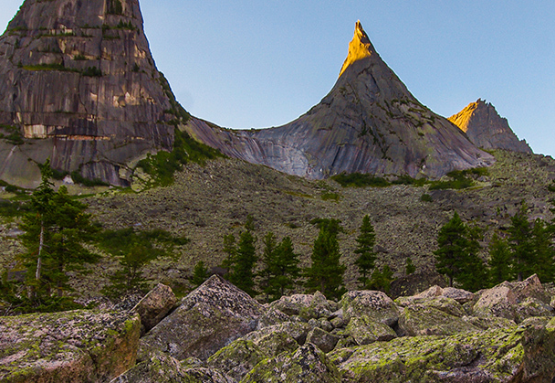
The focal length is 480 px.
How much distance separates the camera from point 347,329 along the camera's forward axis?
15403 millimetres

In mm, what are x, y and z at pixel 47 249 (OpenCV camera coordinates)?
(-18966, 5126, 40789)

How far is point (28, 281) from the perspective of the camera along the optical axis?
38.5m

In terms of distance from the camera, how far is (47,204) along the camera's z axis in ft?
132

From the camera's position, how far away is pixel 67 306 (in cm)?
3121

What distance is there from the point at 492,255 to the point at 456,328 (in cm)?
6298

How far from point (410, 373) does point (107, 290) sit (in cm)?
5986

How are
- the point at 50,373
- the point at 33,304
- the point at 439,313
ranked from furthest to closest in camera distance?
the point at 33,304
the point at 439,313
the point at 50,373

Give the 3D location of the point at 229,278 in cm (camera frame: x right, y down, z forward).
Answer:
(-688, 1335, 7057)

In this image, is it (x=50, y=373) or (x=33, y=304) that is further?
(x=33, y=304)

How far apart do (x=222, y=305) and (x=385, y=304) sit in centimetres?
655

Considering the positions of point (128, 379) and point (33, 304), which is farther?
point (33, 304)

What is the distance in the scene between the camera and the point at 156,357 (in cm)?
831

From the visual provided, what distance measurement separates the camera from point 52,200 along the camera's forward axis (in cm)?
4077

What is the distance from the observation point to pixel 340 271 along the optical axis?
226ft

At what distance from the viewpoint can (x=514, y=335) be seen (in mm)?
8464

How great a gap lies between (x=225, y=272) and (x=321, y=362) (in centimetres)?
6759

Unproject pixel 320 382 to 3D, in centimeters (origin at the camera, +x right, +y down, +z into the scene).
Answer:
(71, 311, 738)

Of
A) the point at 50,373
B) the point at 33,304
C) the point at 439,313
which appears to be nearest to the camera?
the point at 50,373

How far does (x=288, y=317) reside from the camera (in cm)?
1799

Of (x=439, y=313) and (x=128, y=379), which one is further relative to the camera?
(x=439, y=313)

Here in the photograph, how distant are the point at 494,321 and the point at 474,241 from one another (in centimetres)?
5915

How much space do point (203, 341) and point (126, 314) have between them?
5.16 meters
